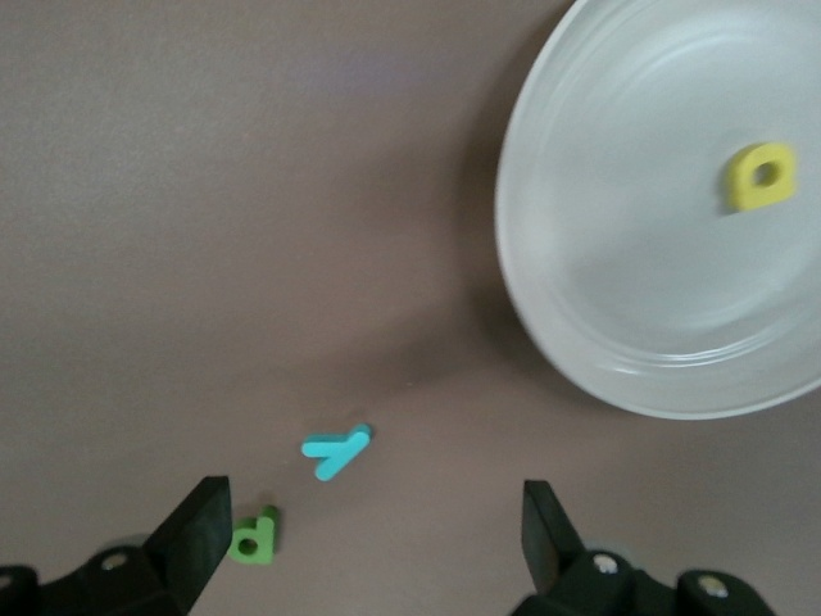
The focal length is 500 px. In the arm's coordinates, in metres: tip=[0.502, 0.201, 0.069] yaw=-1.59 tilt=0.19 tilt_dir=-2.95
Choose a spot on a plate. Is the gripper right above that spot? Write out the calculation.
Plate: pixel (671, 300)
Where the gripper would land: (382, 387)
Error right in the image ≈ 0.133 m
Error up in the image ≈ 0.041 m
Image right, in the arm's axes = (cos(yaw), sin(yaw)) = (cos(-1.59), sin(-1.59)) = (-0.019, -1.000)
Image up, in the arm's axes = (-sin(yaw), cos(yaw)) = (1.000, -0.019)
Move = error right × image right + error up × image up = 0.133 × (-0.019, -1.000) + 0.041 × (1.000, -0.019) = (0.038, -0.134) m
Target = tip + move = (0.502, 0.201) + (0.038, -0.134) = (0.540, 0.067) m
Length of the move = √(0.038² + (-0.134)²) = 0.139 m
Lined up (within 0.02 m)? 0.139 ≥ 0.02, so no
